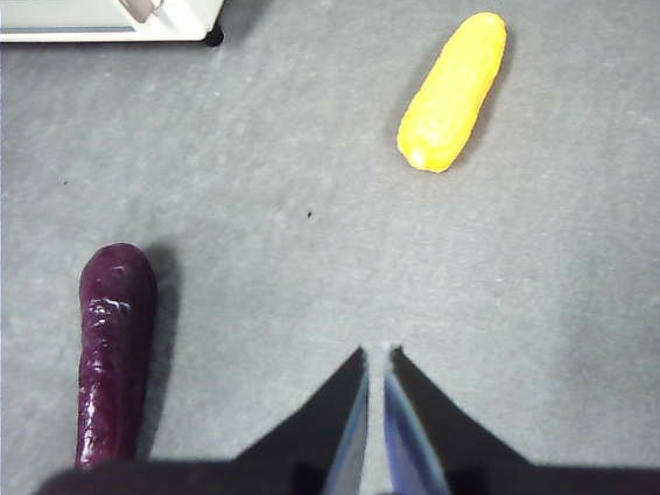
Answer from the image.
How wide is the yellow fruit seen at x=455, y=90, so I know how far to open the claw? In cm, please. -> 4.2
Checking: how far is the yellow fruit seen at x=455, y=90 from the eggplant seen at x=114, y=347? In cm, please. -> 26.2
